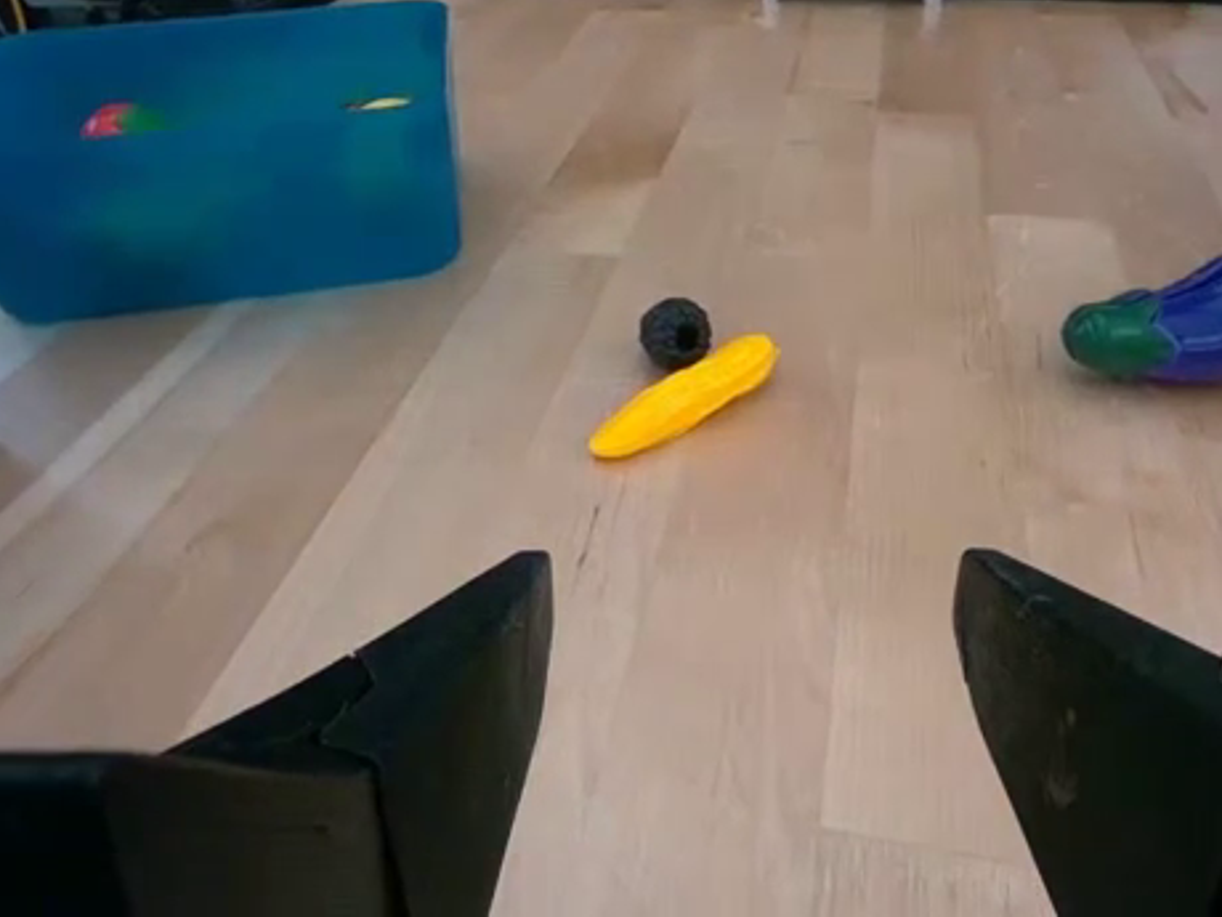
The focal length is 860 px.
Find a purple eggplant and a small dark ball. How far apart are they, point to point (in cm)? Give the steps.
Purple eggplant: pixel (1204, 330), depth ≈ 24.4 cm
Small dark ball: pixel (673, 322), depth ≈ 26.4 cm
Offset across the image ≈ 15.2 cm
Depth offset = 26.4 − 24.4 = 2.0 cm
Distance = √(offset across the image² + depth offset²) = √(15.2² + 2.0²) = 15.3 cm
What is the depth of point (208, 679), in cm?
19.8
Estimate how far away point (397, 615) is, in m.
0.210
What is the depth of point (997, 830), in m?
0.167
